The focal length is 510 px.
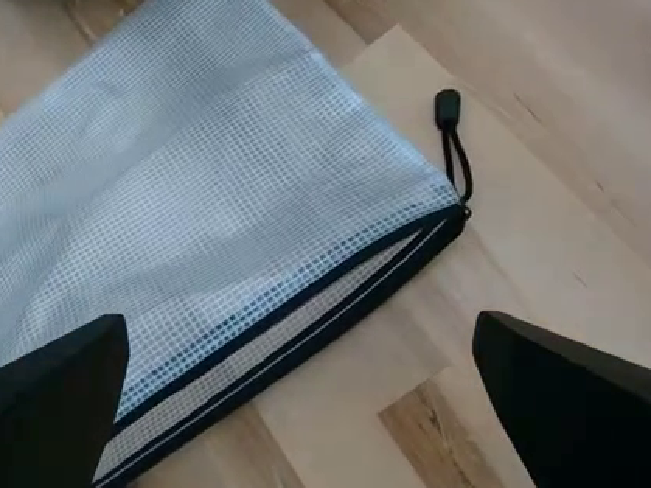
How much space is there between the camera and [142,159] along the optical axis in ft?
0.918

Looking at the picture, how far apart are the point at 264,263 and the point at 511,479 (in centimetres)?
14.1

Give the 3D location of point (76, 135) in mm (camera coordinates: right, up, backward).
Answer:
(-154, 67, -295)

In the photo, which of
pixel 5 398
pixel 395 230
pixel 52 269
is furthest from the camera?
pixel 52 269

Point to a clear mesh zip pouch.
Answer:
[156, 202]

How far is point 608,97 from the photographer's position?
25.1 cm

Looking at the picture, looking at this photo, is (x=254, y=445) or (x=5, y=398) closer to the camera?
(x=5, y=398)

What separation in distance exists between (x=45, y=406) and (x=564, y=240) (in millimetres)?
226

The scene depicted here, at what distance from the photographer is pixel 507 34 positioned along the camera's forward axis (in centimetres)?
26.7

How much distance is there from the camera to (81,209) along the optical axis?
0.280m

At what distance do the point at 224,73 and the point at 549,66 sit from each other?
16.8 centimetres

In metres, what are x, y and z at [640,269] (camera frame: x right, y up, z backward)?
(0.132, -0.011, -0.231)

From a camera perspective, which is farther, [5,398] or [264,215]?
[264,215]

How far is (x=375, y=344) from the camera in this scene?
0.787 feet

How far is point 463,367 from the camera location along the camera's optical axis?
23.2 cm

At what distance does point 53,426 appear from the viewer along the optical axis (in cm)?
6.9

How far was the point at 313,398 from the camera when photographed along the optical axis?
0.238 m

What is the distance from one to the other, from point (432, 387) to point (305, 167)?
4.76 inches
